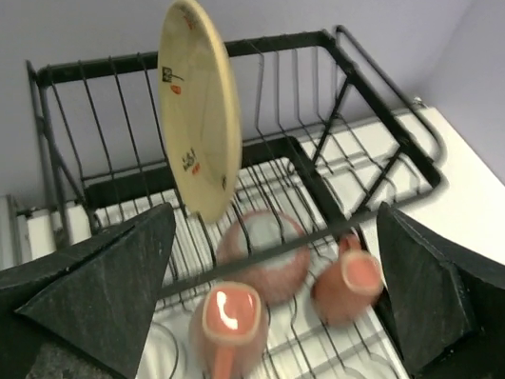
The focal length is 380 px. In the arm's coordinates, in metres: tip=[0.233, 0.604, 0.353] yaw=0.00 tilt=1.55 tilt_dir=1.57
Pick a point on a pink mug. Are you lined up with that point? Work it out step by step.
Pink mug: at (229, 322)
Going straight down, the gripper lands at: (241, 343)
Error right in the picture ≈ -0.012 m
Error up in the picture ≈ 0.015 m
Picture right, in the arm's axes = (cos(yaw), sin(yaw)) = (cos(0.00), sin(0.00)) = (1.000, 0.000)
Picture up, in the arm's axes = (-sin(yaw), cos(yaw)) = (0.000, 1.000)
Move = error right * picture right + error up * picture up = -0.012 * (1.000, 0.000) + 0.015 * (0.000, 1.000) = (-0.012, 0.015) m
Goal = tip + move = (0.233, 0.604) + (-0.012, 0.015) = (0.221, 0.619) m
Length of the move = sqrt((-0.012)^2 + 0.015^2) = 0.019 m
Lined up (within 0.02 m)? 0.019 < 0.02, so yes
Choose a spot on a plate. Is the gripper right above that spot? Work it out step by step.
Plate: at (198, 90)
Going straight down, the gripper lands at: (241, 343)
Error right in the picture ≈ -0.053 m
Error up in the picture ≈ 0.142 m
Picture right, in the arm's axes = (cos(yaw), sin(yaw)) = (cos(0.00), sin(0.00)) = (1.000, 0.000)
Picture up, in the arm's axes = (-sin(yaw), cos(yaw)) = (0.000, 1.000)
Move = error right * picture right + error up * picture up = -0.053 * (1.000, 0.000) + 0.142 * (0.000, 1.000) = (-0.053, 0.142) m
Goal = tip + move = (0.233, 0.604) + (-0.053, 0.142) = (0.180, 0.746) m
Length of the move = sqrt((-0.053)^2 + 0.142^2) = 0.152 m
Lined up (within 0.02 m)? 0.152 >= 0.02, so no
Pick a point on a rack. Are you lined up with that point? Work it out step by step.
Rack: at (303, 86)
Going straight down, the gripper lands at: (241, 343)
Error right in the picture ≈ 0.062 m
Error up in the picture ≈ 0.356 m
Picture right, in the arm's axes = (cos(yaw), sin(yaw)) = (cos(0.00), sin(0.00)) = (1.000, 0.000)
Picture up, in the arm's axes = (-sin(yaw), cos(yaw)) = (0.000, 1.000)
Move = error right * picture right + error up * picture up = 0.062 * (1.000, 0.000) + 0.356 * (0.000, 1.000) = (0.062, 0.356) m
Goal = tip + move = (0.233, 0.604) + (0.062, 0.356) = (0.295, 0.960) m
Length of the move = sqrt(0.062^2 + 0.356^2) = 0.361 m
Lined up (within 0.02 m)? 0.361 >= 0.02, so no
